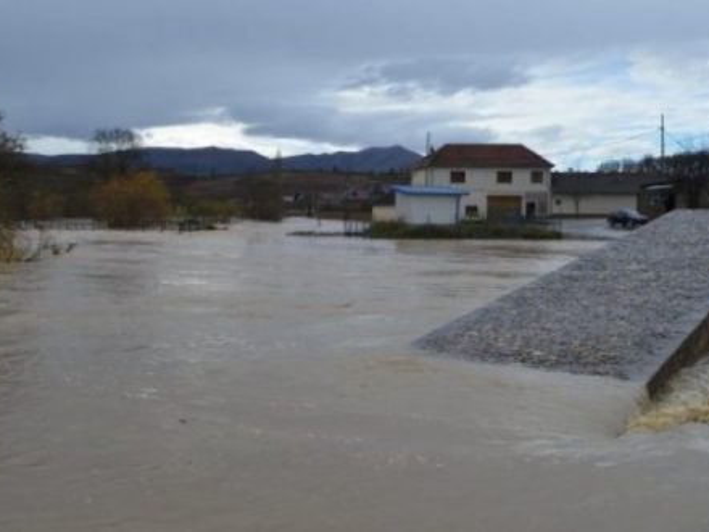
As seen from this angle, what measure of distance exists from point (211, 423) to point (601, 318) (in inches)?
278

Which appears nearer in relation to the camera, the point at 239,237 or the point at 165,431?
the point at 165,431

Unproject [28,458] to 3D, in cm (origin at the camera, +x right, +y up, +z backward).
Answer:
(-262, -155, -787)

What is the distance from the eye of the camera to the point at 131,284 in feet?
77.7

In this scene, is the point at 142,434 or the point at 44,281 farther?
the point at 44,281

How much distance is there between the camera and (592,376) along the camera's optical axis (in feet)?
36.8

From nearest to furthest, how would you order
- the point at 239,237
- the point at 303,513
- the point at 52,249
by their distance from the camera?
1. the point at 303,513
2. the point at 52,249
3. the point at 239,237

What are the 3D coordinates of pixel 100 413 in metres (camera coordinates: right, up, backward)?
(-2.46, -1.43, -9.46)

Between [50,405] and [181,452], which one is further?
[50,405]

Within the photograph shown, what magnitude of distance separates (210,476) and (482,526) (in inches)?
87.3

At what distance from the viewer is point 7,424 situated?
29.5 ft

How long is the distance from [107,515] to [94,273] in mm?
21546

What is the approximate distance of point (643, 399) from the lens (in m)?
10.4

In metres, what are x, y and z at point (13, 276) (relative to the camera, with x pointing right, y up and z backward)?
(-8.77, -0.27, -25.23)

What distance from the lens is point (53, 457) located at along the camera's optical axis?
312 inches

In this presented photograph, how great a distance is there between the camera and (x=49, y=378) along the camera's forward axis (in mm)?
11247

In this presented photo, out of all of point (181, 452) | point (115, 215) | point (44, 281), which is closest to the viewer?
point (181, 452)

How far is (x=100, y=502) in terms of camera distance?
6753 millimetres

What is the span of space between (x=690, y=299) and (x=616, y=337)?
8.30ft

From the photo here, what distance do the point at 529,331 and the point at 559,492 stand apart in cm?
678

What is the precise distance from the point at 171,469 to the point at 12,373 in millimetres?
4781

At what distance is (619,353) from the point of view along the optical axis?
12070mm

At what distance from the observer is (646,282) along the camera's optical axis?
647 inches
